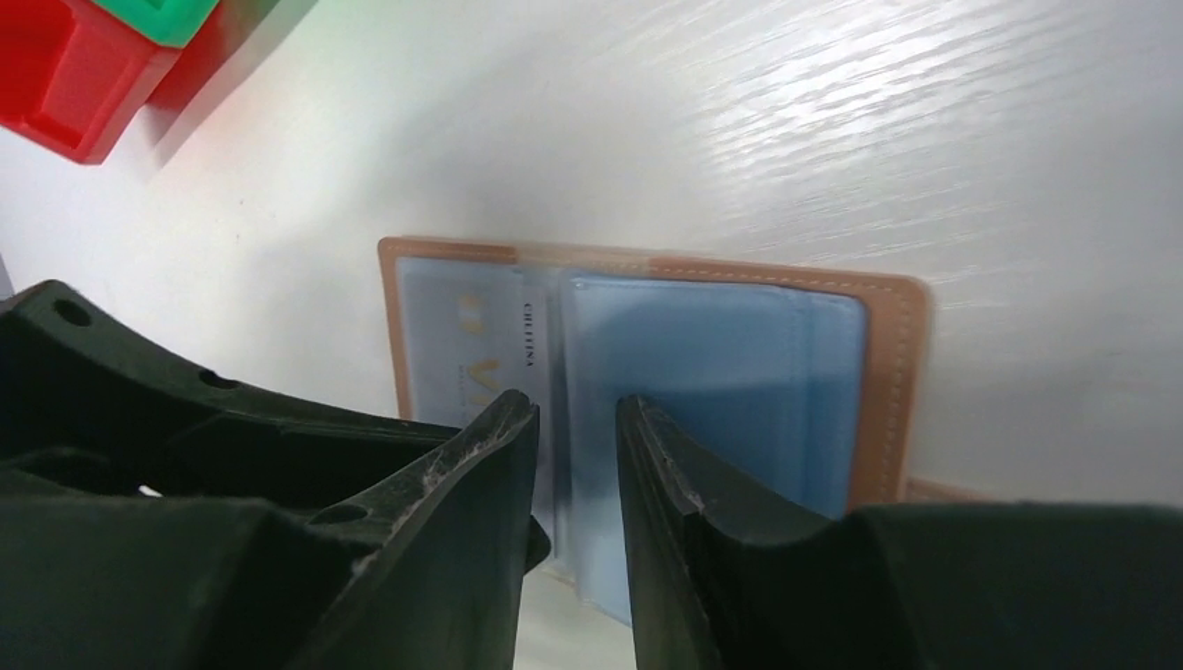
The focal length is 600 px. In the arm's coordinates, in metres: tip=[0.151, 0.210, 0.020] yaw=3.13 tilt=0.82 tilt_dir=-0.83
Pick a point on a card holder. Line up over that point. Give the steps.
Card holder: pixel (774, 352)
Spot straight below the gripper: (597, 394)
Error right in the image ≈ 0.044 m
Error up in the image ≈ 0.022 m
Image right, in the arm's axes = (cos(yaw), sin(yaw)) = (cos(3.13), sin(3.13)) = (-1.000, 0.012)
Image up, in the arm's axes = (-sin(yaw), cos(yaw)) = (-0.012, -1.000)
Move = error right * image right + error up * image up = 0.044 * (-1.000, 0.012) + 0.022 * (-0.012, -1.000) = (-0.044, -0.021) m
Target = tip + move = (0.151, 0.210) + (-0.044, -0.021) = (0.107, 0.189) m
Length of the move = sqrt((-0.044)^2 + (-0.021)^2) = 0.049 m
Lined up already (within 0.02 m)? 0.049 >= 0.02, so no
